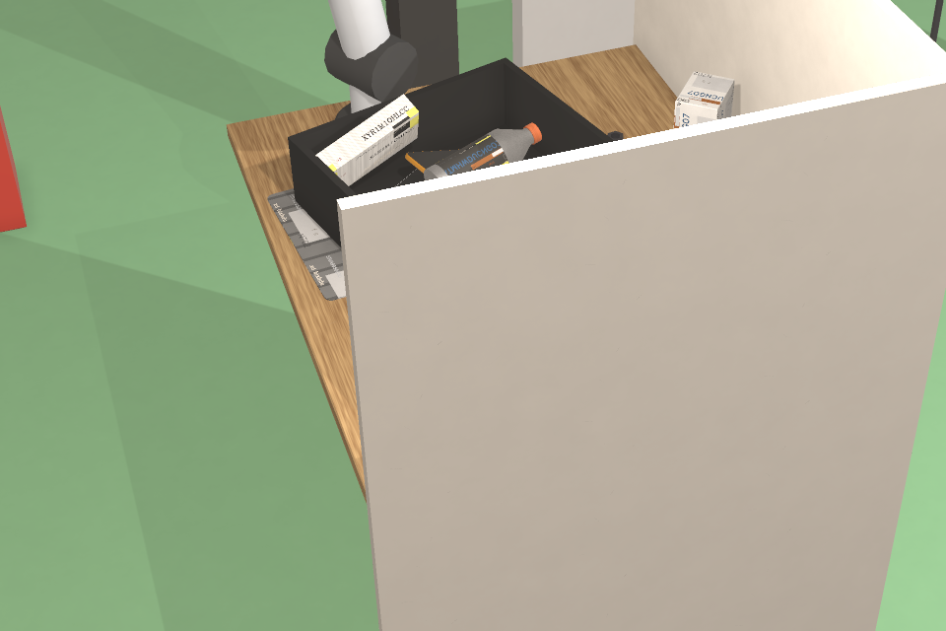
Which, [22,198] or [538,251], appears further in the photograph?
[22,198]

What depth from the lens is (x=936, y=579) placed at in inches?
121.98

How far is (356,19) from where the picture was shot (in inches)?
98.55

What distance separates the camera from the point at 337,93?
4469 millimetres

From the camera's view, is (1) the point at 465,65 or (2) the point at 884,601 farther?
(1) the point at 465,65

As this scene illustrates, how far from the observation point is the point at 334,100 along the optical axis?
4.443 metres

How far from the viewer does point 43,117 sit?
4414mm

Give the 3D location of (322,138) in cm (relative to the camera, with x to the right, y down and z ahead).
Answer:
(-23.1, -27.2, 251.2)

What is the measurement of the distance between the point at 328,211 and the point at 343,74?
0.881 feet

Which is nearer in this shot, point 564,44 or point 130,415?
point 130,415

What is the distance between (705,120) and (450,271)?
0.764 metres

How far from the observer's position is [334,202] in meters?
2.422

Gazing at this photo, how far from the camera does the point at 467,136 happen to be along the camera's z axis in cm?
267.9

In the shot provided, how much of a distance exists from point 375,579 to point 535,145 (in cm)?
85.5

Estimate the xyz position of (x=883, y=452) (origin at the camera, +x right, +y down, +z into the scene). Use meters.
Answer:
(0.566, 0.188, 2.251)

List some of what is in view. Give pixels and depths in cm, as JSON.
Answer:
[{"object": "box", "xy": [372, 141], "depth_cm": 246.1}]

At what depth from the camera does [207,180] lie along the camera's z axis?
13.670ft

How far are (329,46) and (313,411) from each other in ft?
3.627
